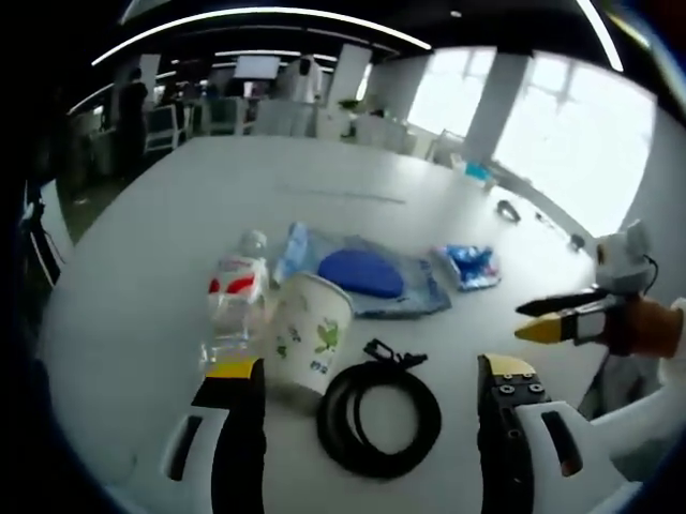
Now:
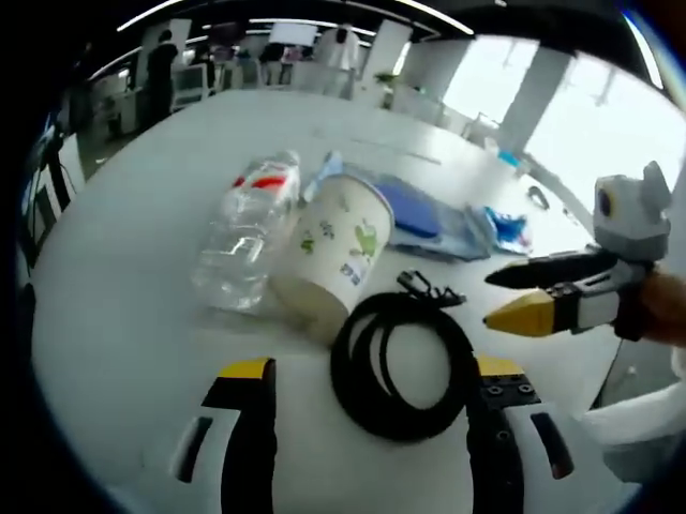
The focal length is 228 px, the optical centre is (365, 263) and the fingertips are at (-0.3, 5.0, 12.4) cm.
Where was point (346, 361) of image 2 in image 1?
[326, 423]
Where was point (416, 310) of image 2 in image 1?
[383, 372]
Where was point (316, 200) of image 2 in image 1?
[283, 301]
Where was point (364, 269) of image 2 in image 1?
[330, 358]
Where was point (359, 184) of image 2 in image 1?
[317, 283]
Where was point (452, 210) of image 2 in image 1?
[415, 260]
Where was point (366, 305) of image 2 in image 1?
[337, 380]
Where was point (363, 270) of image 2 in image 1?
[330, 359]
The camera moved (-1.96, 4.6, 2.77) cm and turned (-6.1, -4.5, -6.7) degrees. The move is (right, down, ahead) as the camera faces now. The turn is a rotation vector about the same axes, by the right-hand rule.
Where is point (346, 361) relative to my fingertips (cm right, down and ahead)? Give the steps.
Match in image 1: (326, 423)
Lens distortion: too large to triangulate
Estimated depth ~ 13.0 cm
Right of the camera ~ -1.1 cm
Down from the camera ~ 6.0 cm
Offset = (right, down, depth) - fingertips = (-1.1, 6.0, 13.0) - (-0.3, 5.0, 12.4) = (-0.8, 1.0, 0.6) cm
Between the fingers? maybe
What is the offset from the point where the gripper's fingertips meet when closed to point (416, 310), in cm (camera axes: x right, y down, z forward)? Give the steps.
Match in image 1: (383, 372)
Lens distortion: too large to triangulate
Estimated depth ~ 17.0 cm
Right of the camera ~ 4.0 cm
Down from the camera ~ 3.6 cm
Offset = (right, down, depth) - fingertips = (4.0, 3.6, 17.0) - (-0.3, 5.0, 12.4) = (4.3, -1.4, 4.6) cm
Between the fingers? no
